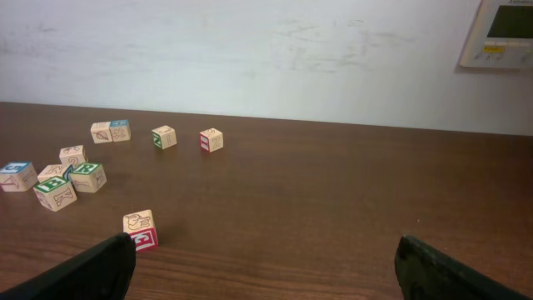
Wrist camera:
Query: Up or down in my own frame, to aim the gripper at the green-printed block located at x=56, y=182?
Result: down
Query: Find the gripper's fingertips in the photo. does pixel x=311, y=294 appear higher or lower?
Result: lower
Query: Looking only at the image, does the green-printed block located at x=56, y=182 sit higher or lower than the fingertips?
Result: higher
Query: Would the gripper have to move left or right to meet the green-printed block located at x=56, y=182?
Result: left
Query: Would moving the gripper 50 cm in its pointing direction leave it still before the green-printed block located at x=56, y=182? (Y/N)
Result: N
